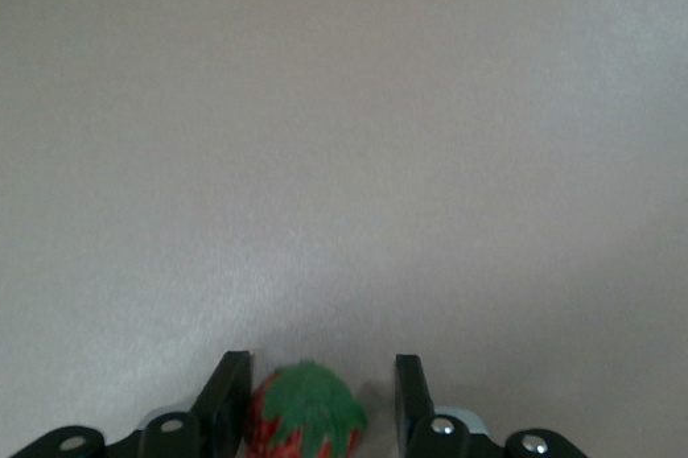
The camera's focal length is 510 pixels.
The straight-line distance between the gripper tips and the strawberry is 3 centimetres.
